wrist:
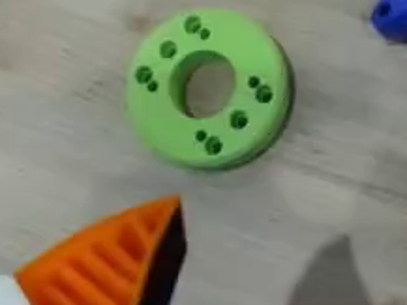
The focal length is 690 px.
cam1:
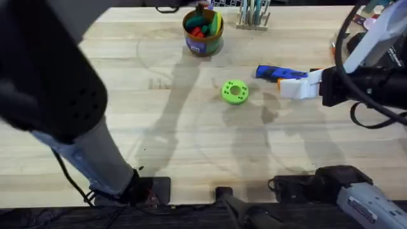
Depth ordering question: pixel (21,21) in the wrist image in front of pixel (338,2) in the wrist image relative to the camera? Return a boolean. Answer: false
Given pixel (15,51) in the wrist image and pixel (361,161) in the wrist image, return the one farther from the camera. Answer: pixel (15,51) in the wrist image
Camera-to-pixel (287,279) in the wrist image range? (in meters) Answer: 0.364
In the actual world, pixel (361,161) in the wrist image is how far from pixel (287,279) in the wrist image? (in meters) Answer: 0.075
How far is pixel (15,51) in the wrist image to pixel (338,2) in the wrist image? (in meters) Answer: 0.197
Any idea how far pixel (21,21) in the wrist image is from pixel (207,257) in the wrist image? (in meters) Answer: 0.187
